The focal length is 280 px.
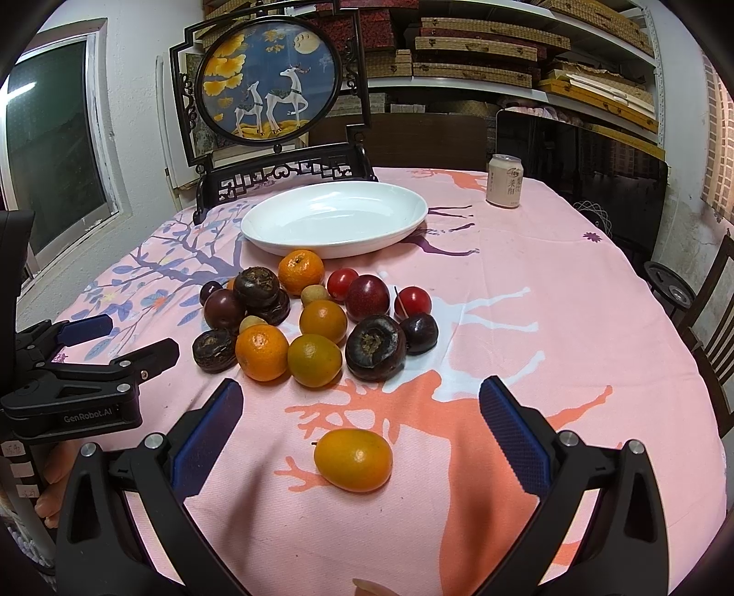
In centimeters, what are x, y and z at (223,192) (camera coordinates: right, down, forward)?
(-31.3, -23.9, 54.4)

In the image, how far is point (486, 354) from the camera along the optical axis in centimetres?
19.6

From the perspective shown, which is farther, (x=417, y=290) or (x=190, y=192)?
(x=190, y=192)

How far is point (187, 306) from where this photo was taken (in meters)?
0.27

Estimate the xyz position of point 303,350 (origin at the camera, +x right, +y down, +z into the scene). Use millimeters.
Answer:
(-39, 33, 176)

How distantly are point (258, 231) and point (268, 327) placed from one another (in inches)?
9.12

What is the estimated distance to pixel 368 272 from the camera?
0.29 meters

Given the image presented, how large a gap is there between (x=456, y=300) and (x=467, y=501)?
175 millimetres

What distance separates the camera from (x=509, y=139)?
2.934ft

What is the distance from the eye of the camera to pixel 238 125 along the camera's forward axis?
1.505ft

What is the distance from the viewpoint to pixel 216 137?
1.36 m

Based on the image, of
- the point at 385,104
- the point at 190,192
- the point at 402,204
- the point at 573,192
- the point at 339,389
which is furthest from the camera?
the point at 190,192

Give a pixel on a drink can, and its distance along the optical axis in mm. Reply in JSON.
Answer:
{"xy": [505, 181], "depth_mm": 409}

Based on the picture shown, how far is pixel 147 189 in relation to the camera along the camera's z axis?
1024 mm

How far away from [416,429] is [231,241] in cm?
36.1

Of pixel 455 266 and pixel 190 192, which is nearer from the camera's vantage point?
pixel 455 266

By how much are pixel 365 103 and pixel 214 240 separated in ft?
1.34

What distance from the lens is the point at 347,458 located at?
0.12m
